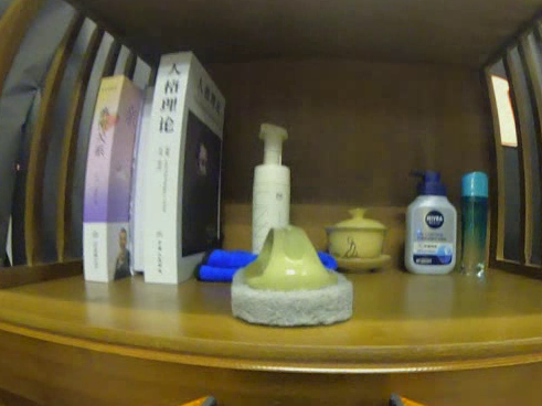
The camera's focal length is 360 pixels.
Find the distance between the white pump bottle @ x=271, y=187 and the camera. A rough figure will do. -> 0.41 metres
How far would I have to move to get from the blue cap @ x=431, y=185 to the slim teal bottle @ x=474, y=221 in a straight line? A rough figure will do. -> 0.07 metres
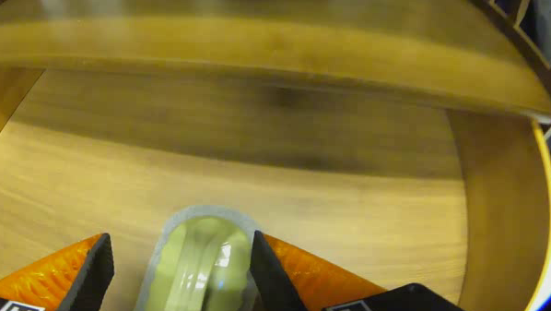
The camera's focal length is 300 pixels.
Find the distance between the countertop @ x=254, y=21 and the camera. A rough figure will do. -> 0.17 metres
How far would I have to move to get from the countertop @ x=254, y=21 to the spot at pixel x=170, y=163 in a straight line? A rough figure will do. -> 0.14 metres
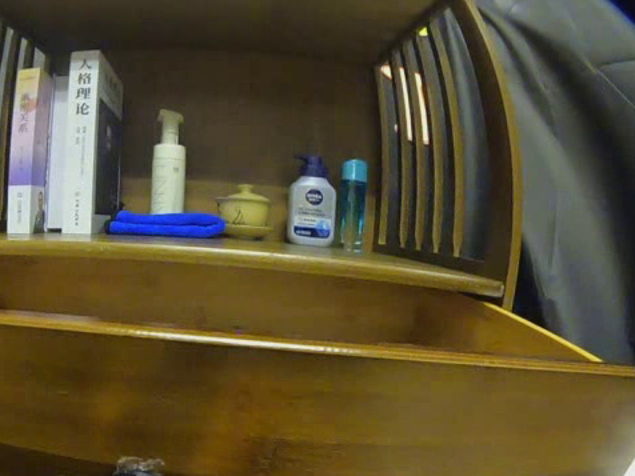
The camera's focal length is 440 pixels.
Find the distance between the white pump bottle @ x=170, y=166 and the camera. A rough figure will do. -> 0.54 metres
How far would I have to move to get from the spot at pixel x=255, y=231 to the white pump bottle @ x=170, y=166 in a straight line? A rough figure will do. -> 0.15 metres
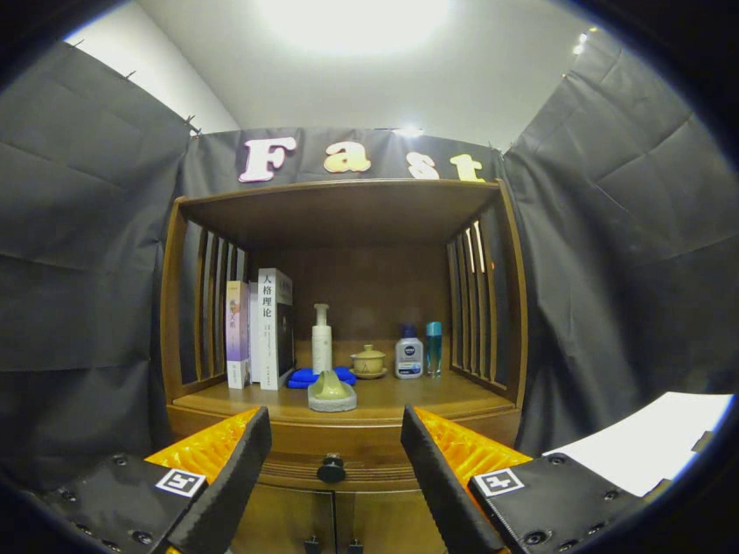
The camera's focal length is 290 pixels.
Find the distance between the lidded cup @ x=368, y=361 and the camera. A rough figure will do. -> 0.59 metres
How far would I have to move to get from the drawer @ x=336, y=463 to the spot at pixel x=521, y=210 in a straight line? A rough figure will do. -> 1.47 metres
